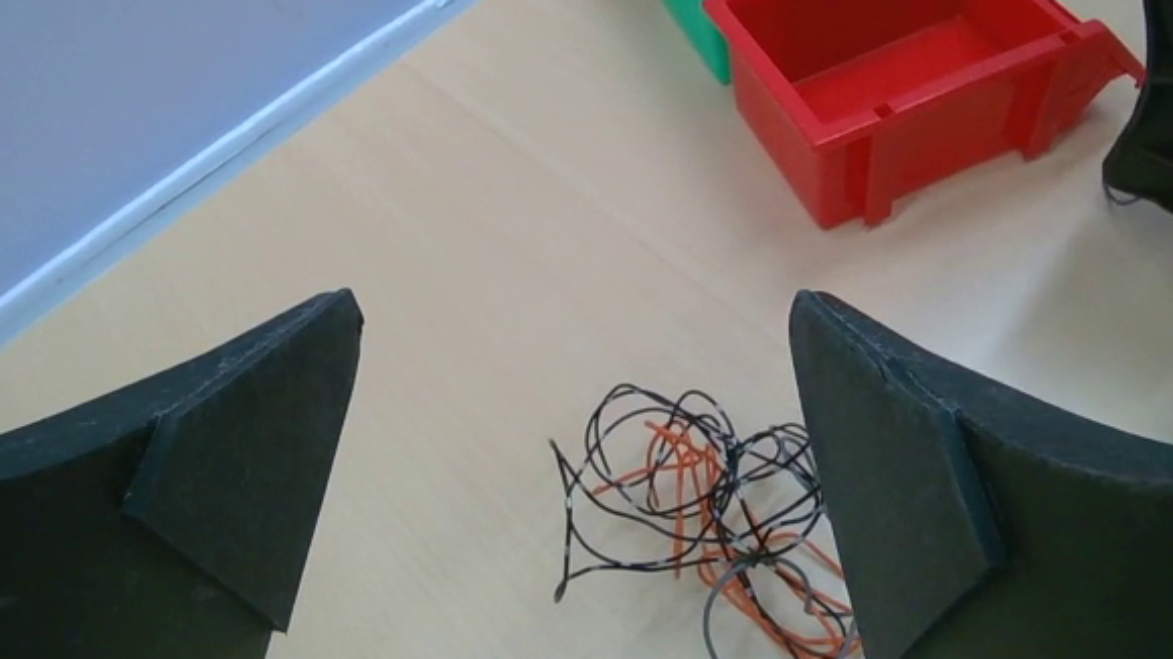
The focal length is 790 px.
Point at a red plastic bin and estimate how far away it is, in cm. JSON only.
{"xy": [903, 57], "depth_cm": 45.8}
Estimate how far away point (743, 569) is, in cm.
30.9
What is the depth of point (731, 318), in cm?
38.4
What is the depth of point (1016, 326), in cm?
35.1
